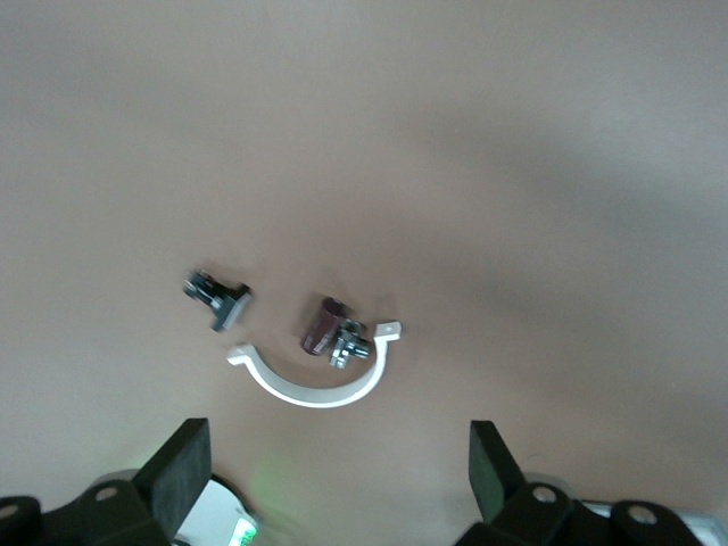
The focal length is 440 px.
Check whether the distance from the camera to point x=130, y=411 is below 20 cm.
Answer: no
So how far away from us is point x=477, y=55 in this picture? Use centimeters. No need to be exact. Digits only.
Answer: 35
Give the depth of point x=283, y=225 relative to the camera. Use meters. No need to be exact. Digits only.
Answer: 0.43
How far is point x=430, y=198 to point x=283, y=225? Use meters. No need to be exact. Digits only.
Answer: 0.14
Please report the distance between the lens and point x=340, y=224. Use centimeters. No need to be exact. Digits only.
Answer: 43
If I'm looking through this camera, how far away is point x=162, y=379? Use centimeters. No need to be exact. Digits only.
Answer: 54
